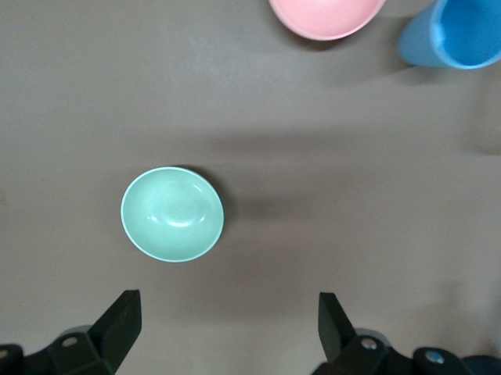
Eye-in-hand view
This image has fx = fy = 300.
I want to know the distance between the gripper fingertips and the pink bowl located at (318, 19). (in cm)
About 34.6 centimeters.
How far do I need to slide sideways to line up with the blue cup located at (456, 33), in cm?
That's 25.5 centimeters right.
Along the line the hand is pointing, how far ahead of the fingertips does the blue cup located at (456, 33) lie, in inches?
Estimated 8.5 inches.
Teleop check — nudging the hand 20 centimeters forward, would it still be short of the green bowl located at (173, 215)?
Yep
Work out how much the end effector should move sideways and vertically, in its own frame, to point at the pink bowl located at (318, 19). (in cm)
Go 9.4 centimeters right and 24.0 centimeters up.
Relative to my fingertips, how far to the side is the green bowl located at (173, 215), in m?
From here, 0.105 meters left.
